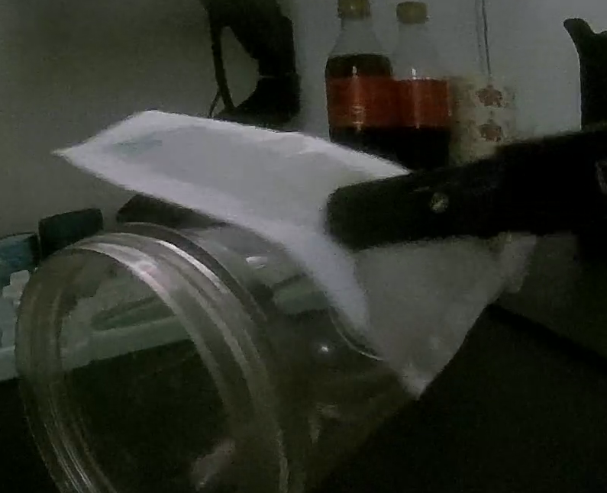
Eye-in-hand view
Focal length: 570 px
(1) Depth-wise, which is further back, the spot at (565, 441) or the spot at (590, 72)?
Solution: The spot at (590, 72)
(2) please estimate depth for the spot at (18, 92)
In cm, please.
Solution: Around 53.1 cm
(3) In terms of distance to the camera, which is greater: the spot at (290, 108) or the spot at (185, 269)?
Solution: The spot at (290, 108)
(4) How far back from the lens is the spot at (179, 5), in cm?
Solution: Around 57.9 cm
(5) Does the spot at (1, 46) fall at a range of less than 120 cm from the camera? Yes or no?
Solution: Yes
